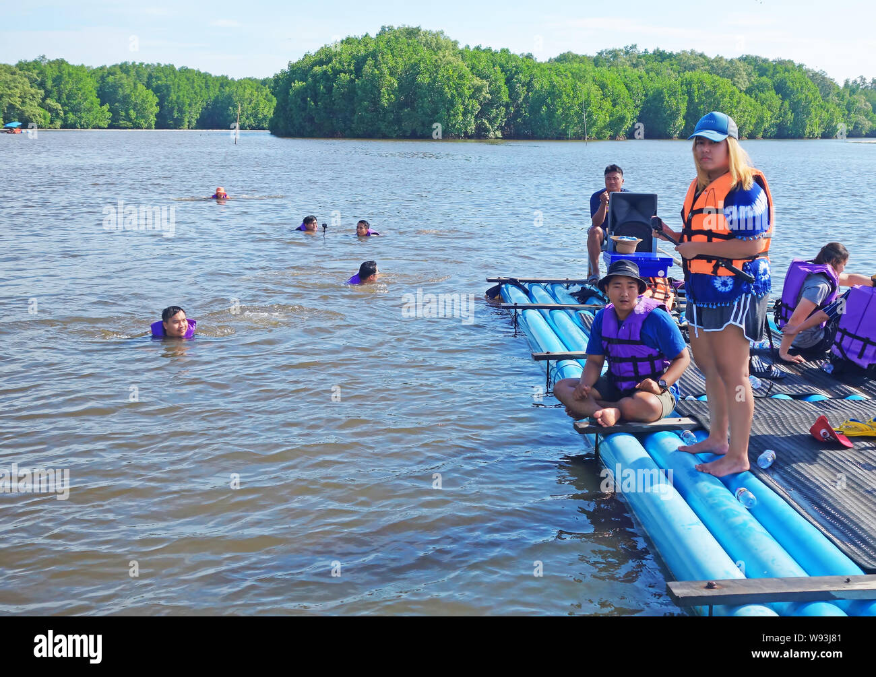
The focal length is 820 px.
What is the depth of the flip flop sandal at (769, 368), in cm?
812.5
